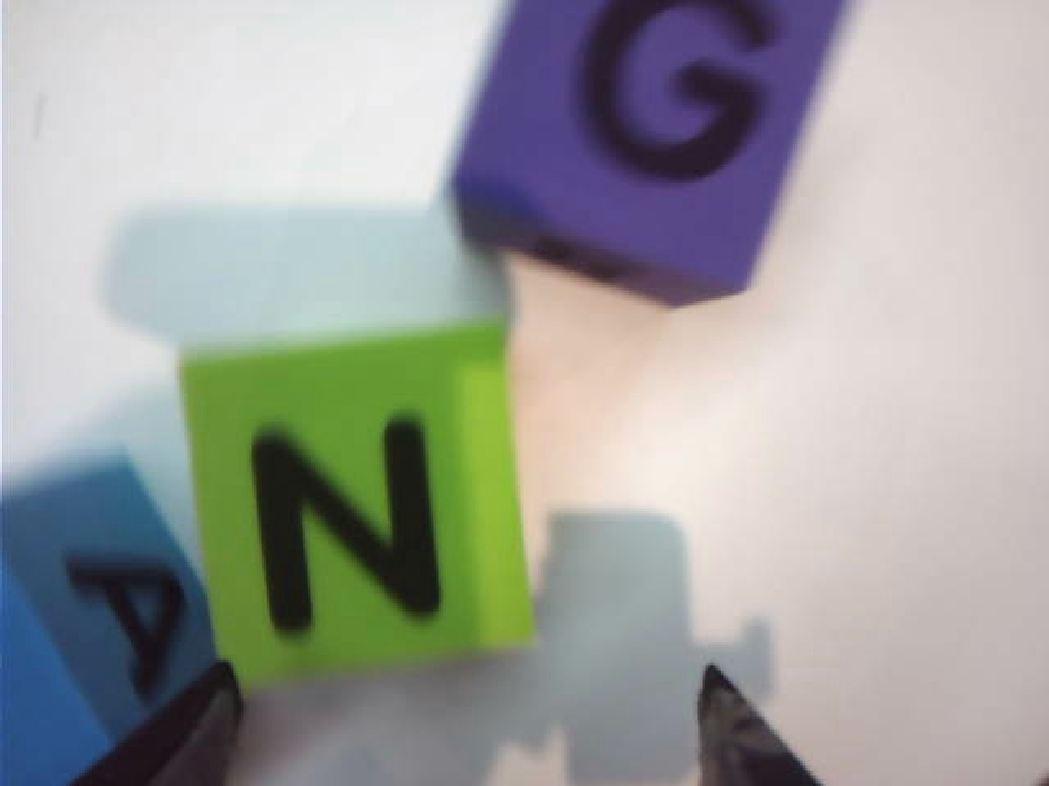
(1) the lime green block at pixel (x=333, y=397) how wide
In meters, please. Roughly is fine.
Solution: 0.05 m
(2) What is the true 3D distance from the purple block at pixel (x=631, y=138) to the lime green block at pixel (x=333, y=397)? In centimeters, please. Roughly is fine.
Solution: They're about 6 cm apart.
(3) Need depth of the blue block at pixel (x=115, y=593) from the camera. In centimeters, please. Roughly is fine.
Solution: 13 cm from the camera.
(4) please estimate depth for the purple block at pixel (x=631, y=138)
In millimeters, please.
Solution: The purple block at pixel (x=631, y=138) sits about 112 mm away.
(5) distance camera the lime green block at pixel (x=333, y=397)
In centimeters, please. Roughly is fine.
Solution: 11 cm or so.
